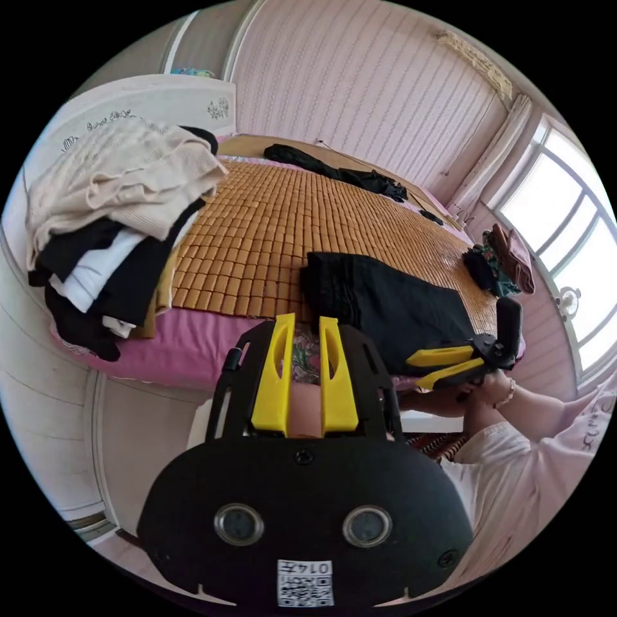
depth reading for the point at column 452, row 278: 69.3 cm
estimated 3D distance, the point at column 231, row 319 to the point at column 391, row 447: 34.0 cm
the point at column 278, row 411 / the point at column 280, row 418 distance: 0.3 cm
